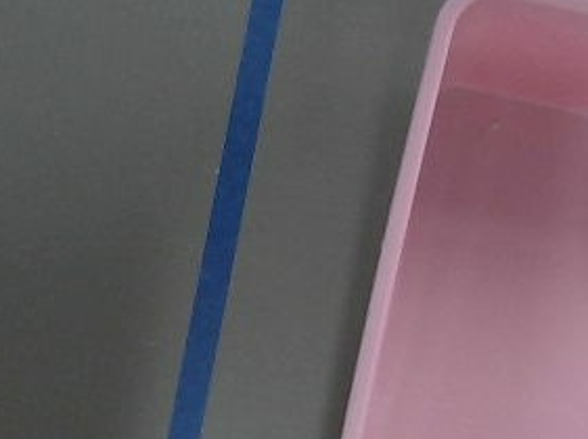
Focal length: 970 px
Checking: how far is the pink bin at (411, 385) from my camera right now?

roughly 31.3 cm

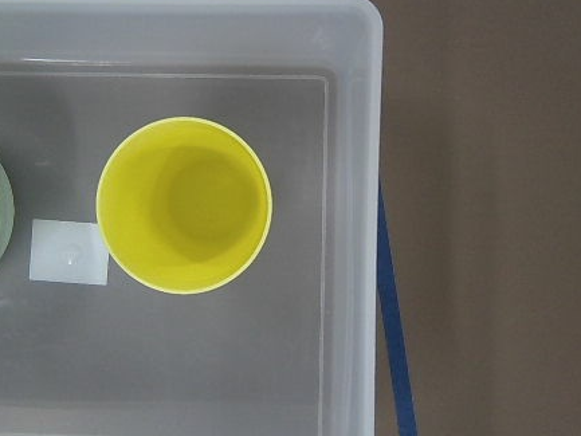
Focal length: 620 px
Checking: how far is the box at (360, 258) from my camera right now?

roughly 27.2 cm

